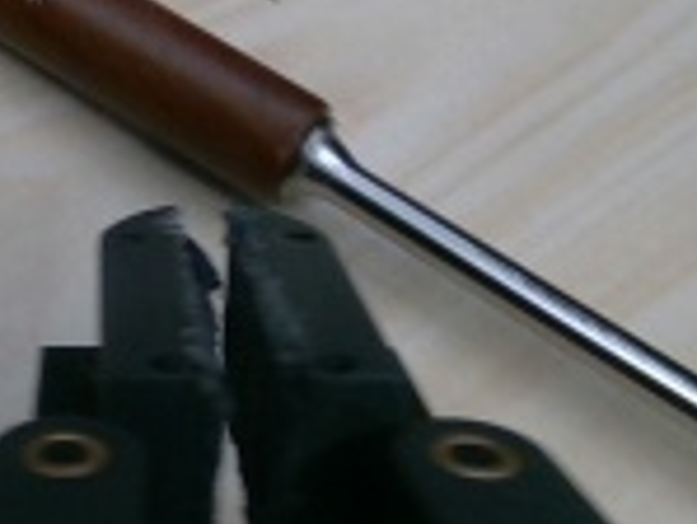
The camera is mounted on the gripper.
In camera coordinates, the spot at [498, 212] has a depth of 16.9 centimetres.
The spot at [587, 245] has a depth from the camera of 17.0 centimetres.
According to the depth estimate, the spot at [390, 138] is 17.1 centimetres from the camera.
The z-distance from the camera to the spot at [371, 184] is 15.3 centimetres.
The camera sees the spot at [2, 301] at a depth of 14.1 centimetres.
